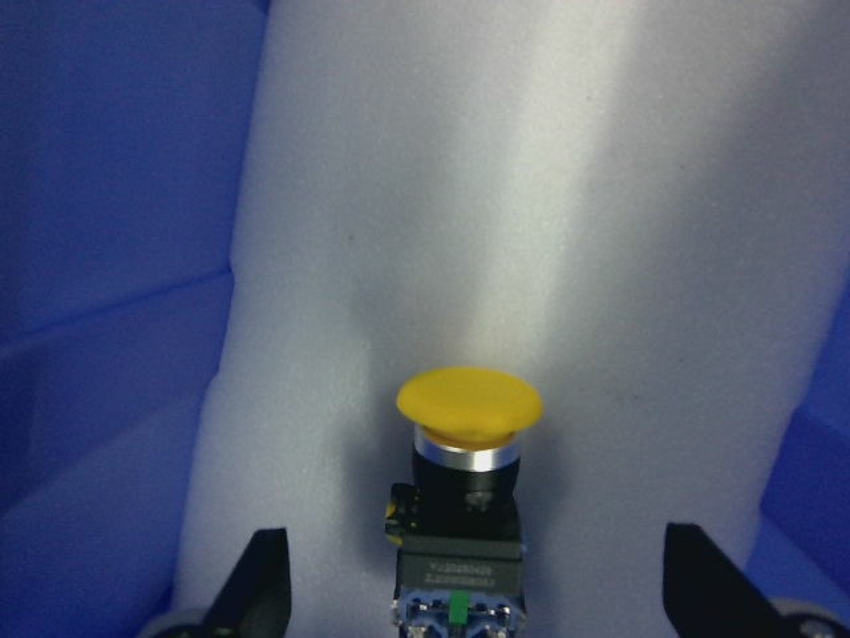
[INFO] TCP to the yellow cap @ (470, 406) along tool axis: 1 cm
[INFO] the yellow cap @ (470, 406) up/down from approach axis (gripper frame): up: 3 cm
